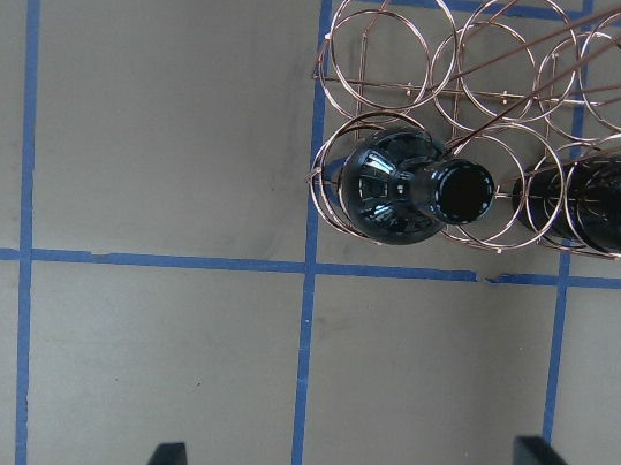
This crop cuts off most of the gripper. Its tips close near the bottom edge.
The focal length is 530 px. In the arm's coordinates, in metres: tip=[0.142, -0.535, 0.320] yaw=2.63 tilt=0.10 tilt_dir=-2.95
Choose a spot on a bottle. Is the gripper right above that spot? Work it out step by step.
Bottle: at (402, 187)
Spot straight below the gripper: (294, 310)
Offset right in the image: about 0.048 m
Offset up in the image: about 0.091 m
Image right, in the arm's axes = (cos(yaw), sin(yaw)) = (cos(2.63), sin(2.63)) = (-0.872, 0.490)
Image up, in the arm's axes = (-sin(yaw), cos(yaw)) = (-0.490, -0.872)
Move = offset right * image right + offset up * image up = 0.048 * (-0.872, 0.490) + 0.091 * (-0.490, -0.872) = (-0.086, -0.056) m
Target = tip + move = (0.142, -0.535) + (-0.086, -0.056) = (0.056, -0.591) m
Distance to move = sqrt((-0.086)^2 + (-0.056)^2) = 0.103 m
Lined up (within 0.02 m)? 0.103 >= 0.02, so no
